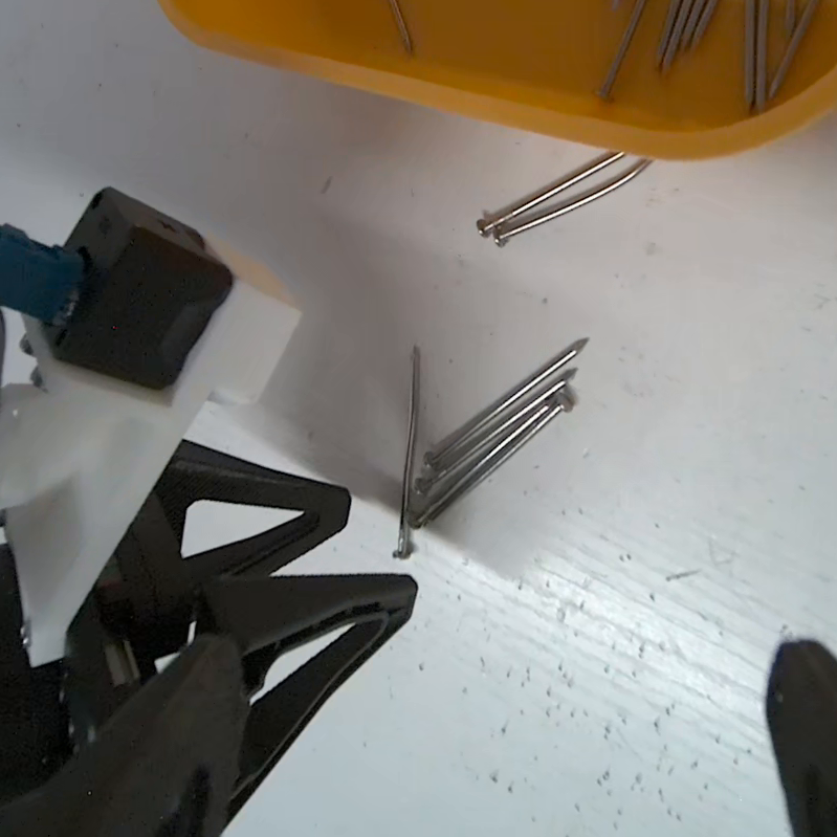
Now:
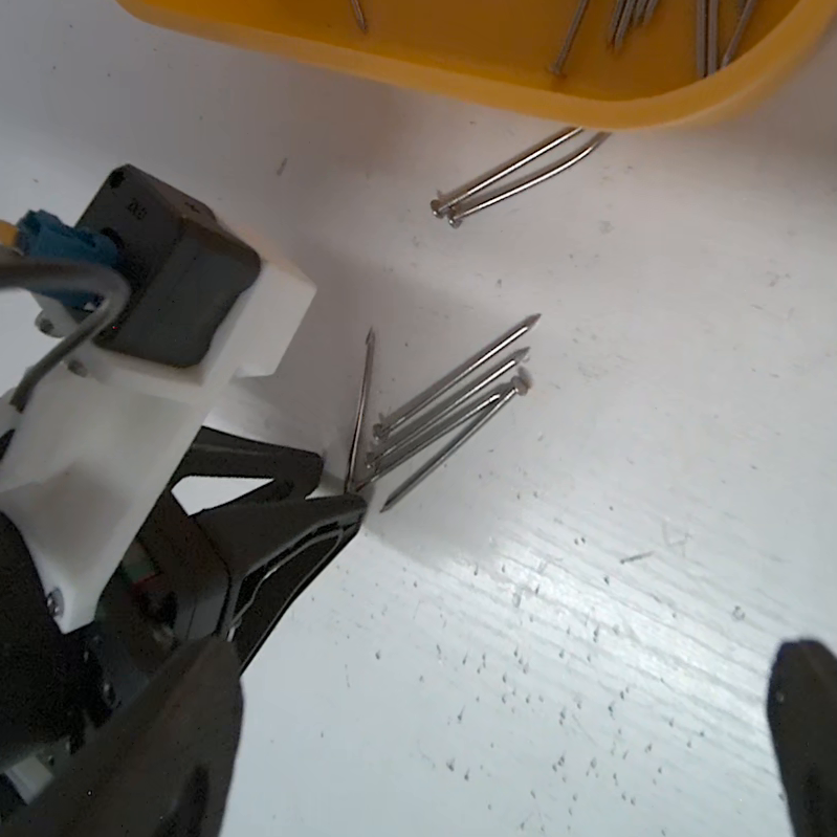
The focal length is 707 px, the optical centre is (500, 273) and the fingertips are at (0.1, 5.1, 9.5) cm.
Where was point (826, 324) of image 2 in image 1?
out of view
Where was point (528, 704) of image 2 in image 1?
[572, 718]
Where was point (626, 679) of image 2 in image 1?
[672, 695]
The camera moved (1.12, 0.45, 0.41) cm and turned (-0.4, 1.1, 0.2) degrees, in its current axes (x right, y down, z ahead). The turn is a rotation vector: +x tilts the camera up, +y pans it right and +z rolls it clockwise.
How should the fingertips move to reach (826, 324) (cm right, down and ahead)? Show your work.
Match in image 1: out of view, so can't triangulate
Depth by eye ≈ 19.3 cm
Right of the camera = (x − centre x) × depth ÷ focal length = (826 − 500) × 19.3 ÷ 707 = 8.9 cm
Down from the camera = (y − centre y) × depth ÷ focal length = (324 − 273) × 19.3 ÷ 707 = 1.4 cm
Offset = (right, down, depth) − fingertips = (8.9, 1.4, 19.3) − (0.1, 5.1, 9.5) = (8.8, -3.7, 9.8) cm
Would the fingertips close on that exact spot? no
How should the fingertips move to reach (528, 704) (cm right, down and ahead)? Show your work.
Match in image 1: (572, 718)
Lens distortion: small
With the camera's turn undone = (572, 718) rotated by (0.4, -1.1, -0.2) degrees = (560, 710)
Parallax in x = 560 − 528 = 32 px
Pixels from centre = 560 − 500 = 60 px
Depth = (focal length × move right − pixels from centre × move ahead) ÷ parallax = (707 × 1.12 − 60 × 0.41) ÷ 32 = (791.84 − 24.6) ÷ 32 = 767.24 ÷ 32 = 24.0 cm
Right of the camera ≈ 0.9 cm
Down from the camera ≈ 13.7 cm
Offset = (right, down, depth) − fingertips = (0.9, 13.7, 24.0) − (0.1, 5.1, 9.5) = (0.8, 8.6, 14.5) cm
Would the fingertips close on that exact spot? no
